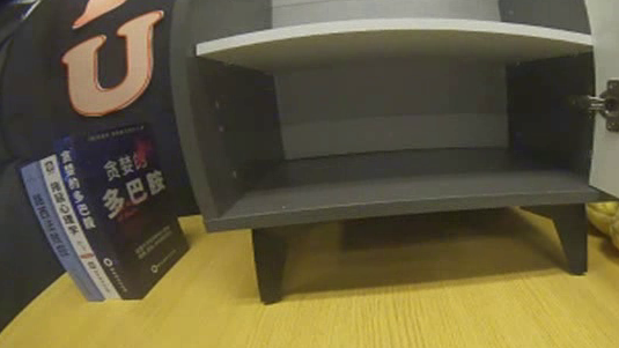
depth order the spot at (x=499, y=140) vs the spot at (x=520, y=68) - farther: The spot at (x=499, y=140)
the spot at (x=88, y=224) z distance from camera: 16.5 inches
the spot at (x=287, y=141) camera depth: 26.0 inches
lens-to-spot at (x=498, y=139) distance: 23.9 inches
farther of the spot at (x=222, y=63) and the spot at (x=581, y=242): The spot at (x=222, y=63)
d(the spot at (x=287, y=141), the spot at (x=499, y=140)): 14.4 inches
